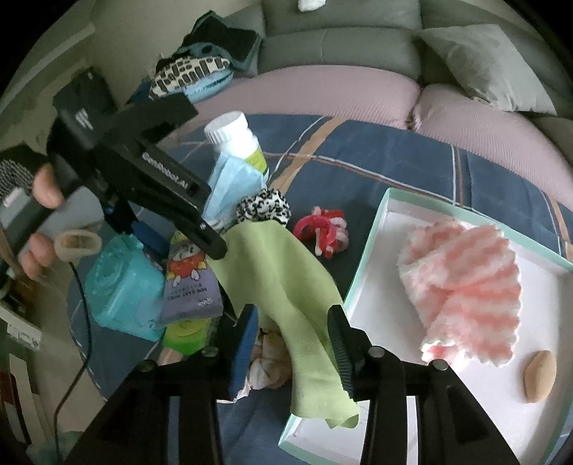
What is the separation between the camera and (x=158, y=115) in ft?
0.388

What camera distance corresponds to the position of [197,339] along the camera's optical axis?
164 mm

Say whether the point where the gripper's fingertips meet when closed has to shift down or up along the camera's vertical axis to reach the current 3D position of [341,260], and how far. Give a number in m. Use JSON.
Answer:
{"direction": "up", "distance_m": 0.029}

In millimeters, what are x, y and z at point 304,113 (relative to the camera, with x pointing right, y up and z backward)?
(30, 293, -401)

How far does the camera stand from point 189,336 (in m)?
0.166

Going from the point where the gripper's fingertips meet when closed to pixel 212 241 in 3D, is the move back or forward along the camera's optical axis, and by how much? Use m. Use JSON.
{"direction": "forward", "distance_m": 0.036}

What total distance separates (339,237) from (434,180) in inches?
6.19

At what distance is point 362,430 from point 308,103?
22.32 inches

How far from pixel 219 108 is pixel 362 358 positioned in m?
0.749

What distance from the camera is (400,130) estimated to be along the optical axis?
290 mm

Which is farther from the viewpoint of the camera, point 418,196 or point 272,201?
point 272,201

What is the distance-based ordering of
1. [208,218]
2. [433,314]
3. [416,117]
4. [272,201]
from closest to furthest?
[433,314]
[272,201]
[208,218]
[416,117]

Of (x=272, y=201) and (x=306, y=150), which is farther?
(x=306, y=150)

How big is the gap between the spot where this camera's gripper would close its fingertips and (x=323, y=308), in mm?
20

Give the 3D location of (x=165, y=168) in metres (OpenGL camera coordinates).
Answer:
(-0.082, 0.055, -0.122)

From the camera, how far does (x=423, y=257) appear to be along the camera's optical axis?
142 mm

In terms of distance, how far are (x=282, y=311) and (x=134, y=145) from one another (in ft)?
0.474

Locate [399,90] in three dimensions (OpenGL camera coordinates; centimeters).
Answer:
(31.8, 47.1, -45.2)

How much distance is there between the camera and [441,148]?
0.822 feet

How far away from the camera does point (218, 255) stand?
0.176 metres

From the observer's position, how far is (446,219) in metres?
0.171

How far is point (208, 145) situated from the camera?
1.217 ft

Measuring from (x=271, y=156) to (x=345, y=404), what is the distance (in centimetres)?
31.5

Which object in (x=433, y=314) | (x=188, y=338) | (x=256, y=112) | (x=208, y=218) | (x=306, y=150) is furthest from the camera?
(x=256, y=112)

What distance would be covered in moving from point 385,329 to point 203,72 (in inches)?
43.19

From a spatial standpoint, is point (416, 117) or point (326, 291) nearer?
point (326, 291)

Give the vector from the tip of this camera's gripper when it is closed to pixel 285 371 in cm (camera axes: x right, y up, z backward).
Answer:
(-0.5, -5.0, -1.5)
